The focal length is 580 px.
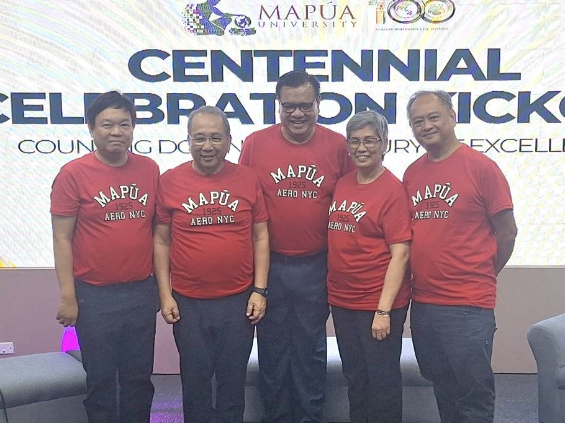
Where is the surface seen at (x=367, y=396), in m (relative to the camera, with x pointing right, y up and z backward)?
(0.36, -0.78, -2.41)

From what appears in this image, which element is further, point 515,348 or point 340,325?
point 515,348

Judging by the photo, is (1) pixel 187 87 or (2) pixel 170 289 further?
(1) pixel 187 87

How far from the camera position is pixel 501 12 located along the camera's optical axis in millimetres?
3541

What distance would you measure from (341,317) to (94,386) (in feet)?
3.43

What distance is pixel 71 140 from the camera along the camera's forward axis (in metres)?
3.74

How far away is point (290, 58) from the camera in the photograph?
3.66 m

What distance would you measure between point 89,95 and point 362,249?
7.36 feet

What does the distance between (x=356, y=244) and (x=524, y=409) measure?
1.68m

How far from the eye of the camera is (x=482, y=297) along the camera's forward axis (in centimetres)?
222

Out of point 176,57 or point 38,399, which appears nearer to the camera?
point 38,399

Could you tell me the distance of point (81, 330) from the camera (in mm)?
2382

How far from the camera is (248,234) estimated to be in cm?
243

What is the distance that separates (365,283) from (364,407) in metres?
0.57

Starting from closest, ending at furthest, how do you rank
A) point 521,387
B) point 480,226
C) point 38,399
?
point 480,226, point 38,399, point 521,387

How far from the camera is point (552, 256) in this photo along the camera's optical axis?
11.8 ft

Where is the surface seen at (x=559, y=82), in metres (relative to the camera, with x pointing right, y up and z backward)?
(1.70, 0.80, -3.53)

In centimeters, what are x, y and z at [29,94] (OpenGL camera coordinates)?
(-157, 73, -374)

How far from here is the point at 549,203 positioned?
141 inches

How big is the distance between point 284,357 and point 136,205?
941 mm

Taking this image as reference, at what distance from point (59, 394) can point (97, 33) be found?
7.11 feet

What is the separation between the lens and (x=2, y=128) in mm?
3758

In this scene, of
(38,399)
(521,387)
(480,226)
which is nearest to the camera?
(480,226)
